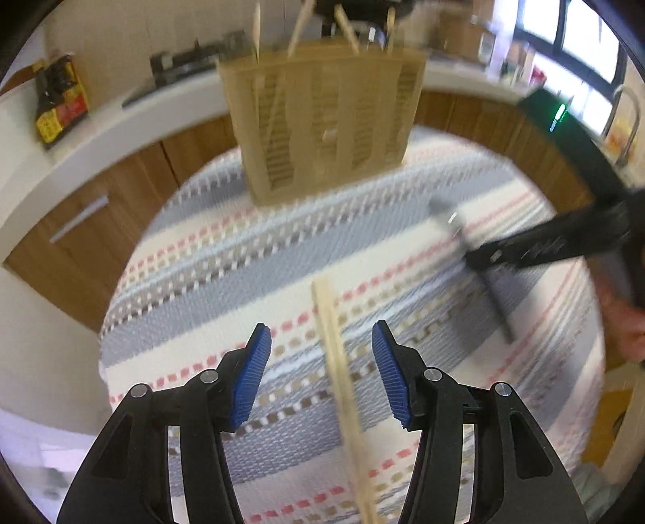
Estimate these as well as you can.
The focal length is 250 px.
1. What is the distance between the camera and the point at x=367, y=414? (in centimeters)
14.6
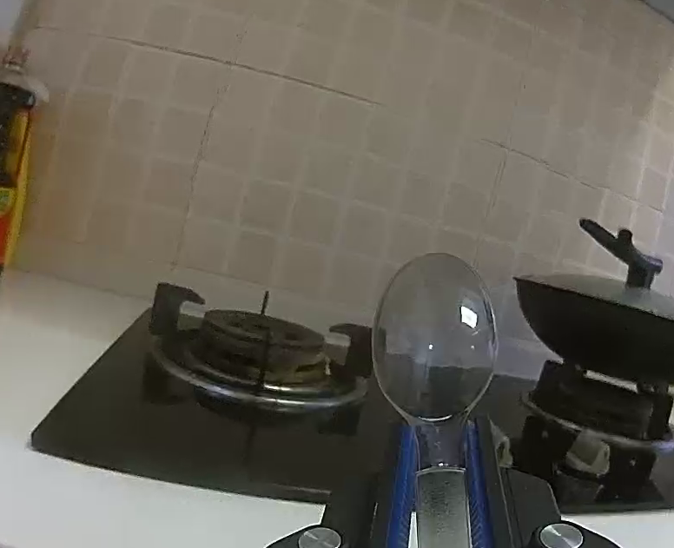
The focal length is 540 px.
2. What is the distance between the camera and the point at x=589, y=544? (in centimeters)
6.8
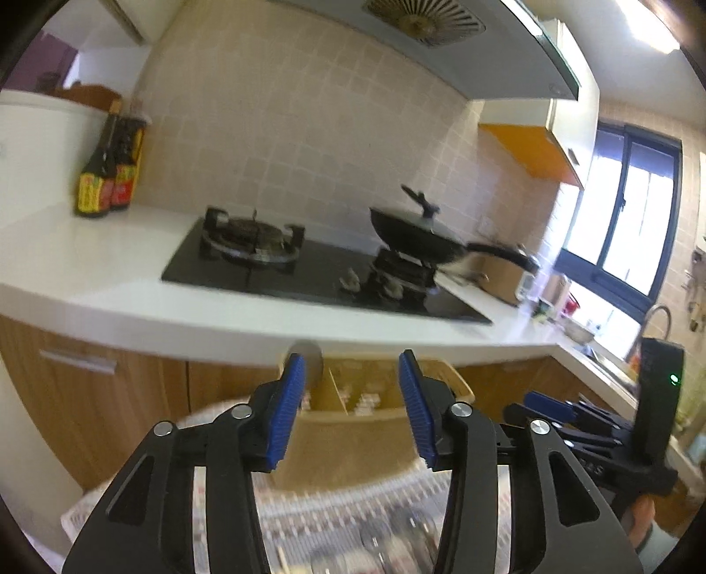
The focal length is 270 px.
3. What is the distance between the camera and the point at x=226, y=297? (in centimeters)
32.9
